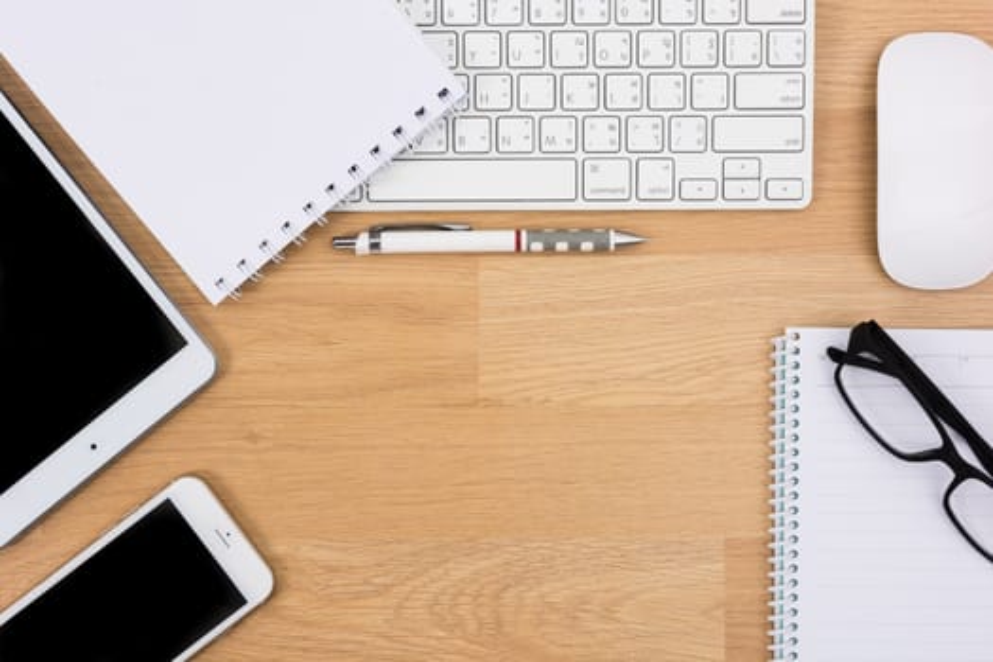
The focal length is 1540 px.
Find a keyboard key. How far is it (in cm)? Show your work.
Pixel: (477, 180)
Endpoints: (369, 184), (577, 178)
Size in the image = √((577 − 369)² + (184 − 178)²) = 208 px
Real size ≈ 9.1 cm
Distance from the camera = focal length × real size ÷ size in the image = 1540 × 9.1 ÷ 208 = 67.4 cm
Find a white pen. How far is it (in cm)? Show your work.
Pixel: (479, 239)
Endpoints: (331, 243), (642, 239)
Size in the image = √((642 − 331)² + (243 − 239)²) = 311 px
Real size ≈ 13.4 cm
Distance from the camera = focal length × real size ÷ size in the image = 1540 × 13.4 ÷ 311 = 66.4 cm
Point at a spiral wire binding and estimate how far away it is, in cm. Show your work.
Pixel: (335, 195)
Endpoints: (224, 294), (451, 95)
Size in the image = √((451 − 224)² + (294 − 95)²) = 302 px
Real size ≈ 13.0 cm
Distance from the camera = focal length × real size ÷ size in the image = 1540 × 13.0 ÷ 302 = 66.3 cm
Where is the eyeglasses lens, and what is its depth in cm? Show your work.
Pixel: (889, 409)
Endpoints: (842, 367), (933, 449)
Size in the image = √((933 − 842)² + (449 − 367)²) = 122 px
Real size ≈ 5.3 cm
Distance from the camera = focal length × real size ÷ size in the image = 1540 × 5.3 ÷ 122 = 66.9 cm
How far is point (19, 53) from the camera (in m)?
0.660
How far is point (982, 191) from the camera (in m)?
0.647
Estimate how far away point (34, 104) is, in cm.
66.9
